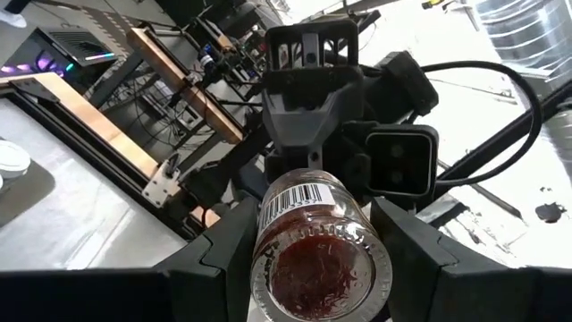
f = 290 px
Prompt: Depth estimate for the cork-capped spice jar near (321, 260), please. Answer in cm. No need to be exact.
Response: 8cm, roughly.

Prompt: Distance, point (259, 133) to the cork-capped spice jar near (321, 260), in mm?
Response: I get 524mm.

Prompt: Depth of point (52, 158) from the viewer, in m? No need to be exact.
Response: Around 0.50m.

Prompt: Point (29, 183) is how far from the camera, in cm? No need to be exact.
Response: About 36cm.

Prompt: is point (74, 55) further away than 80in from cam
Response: no

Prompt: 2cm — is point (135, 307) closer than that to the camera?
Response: no

